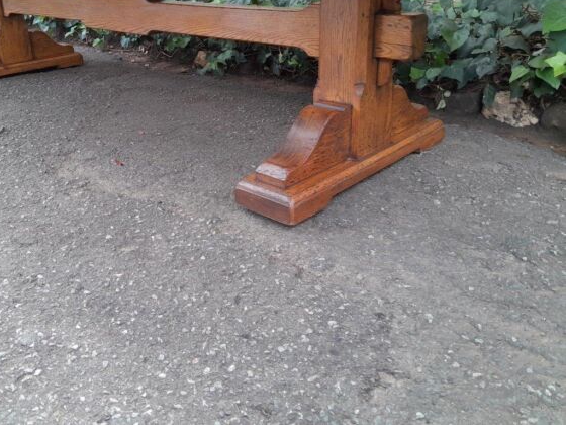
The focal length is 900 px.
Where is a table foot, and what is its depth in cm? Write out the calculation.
Position in the image: (329, 160)
Edge pixels: (239, 202), (427, 115)
Size in the image = sqrt((427 - 239)^2 + (202 - 115)^2) = 207 px
Actual size: about 58.5 cm
Depth = focal length * actual size / size in the image = 900 * 58.5 / 207 = 254.3 cm
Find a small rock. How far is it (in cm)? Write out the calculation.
Position in the image: (510, 111)
Edge pixels: (483, 107), (538, 120)
Size in the image = sqrt((538 - 483)^2 + (120 - 107)^2) = 57 px
Actual size: about 19.2 cm
Depth = focal length * actual size / size in the image = 900 * 19.2 / 57 = 303.2 cm
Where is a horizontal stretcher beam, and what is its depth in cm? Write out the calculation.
Position in the image: (213, 20)
Edge pixels: (4, 2), (422, 38)
Size in the image = sqrt((422 - 4)^2 + (38 - 2)^2) = 420 px
Actual size: about 136.4 cm
Depth = focal length * actual size / size in the image = 900 * 136.4 / 420 = 292.3 cm
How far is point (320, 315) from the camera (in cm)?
212.8
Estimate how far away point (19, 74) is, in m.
4.045
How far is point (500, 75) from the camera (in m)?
3.115
